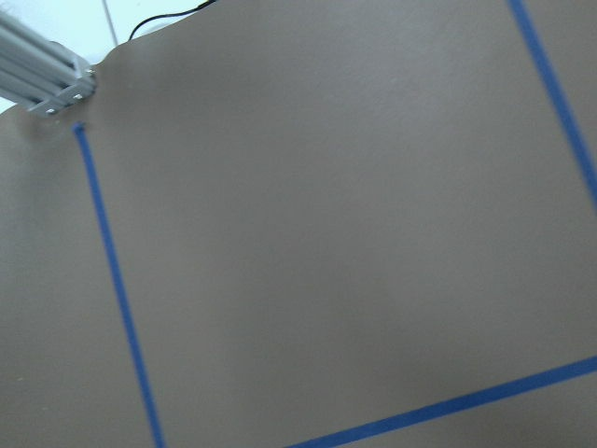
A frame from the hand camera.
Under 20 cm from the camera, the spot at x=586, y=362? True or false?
false

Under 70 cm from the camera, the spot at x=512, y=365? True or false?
true

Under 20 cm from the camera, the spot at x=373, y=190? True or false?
false

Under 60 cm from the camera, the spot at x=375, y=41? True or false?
true

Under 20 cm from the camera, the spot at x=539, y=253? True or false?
false

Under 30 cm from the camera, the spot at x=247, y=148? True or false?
false

